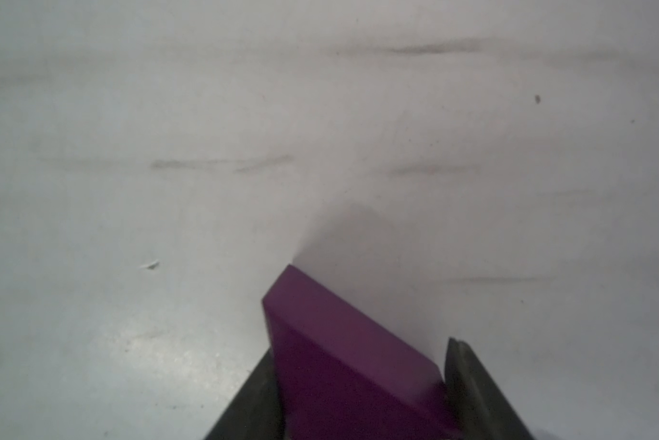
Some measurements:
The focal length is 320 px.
What left-right shift would put the TCP in line with the purple triangle at [344, 384]?
0.7cm left.
